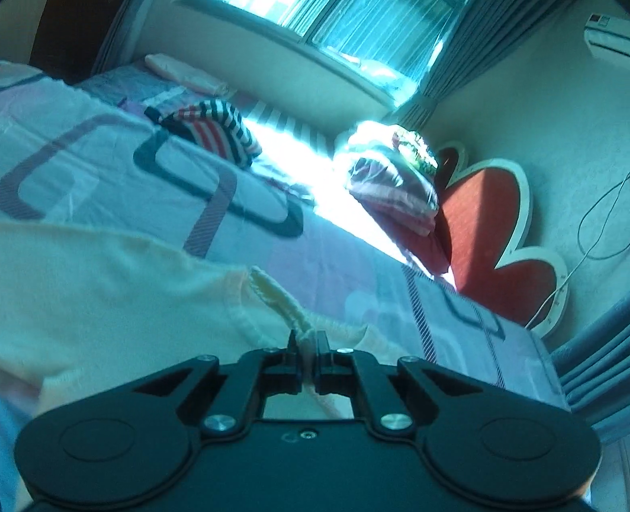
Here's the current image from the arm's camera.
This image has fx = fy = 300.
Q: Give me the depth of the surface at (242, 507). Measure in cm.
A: 3.5
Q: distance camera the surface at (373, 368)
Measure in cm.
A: 9.0
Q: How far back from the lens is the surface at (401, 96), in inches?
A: 69.7
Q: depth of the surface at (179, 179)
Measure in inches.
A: 13.2
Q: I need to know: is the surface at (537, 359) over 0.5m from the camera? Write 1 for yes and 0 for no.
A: 1
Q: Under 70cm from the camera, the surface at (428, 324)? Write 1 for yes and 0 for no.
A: 1
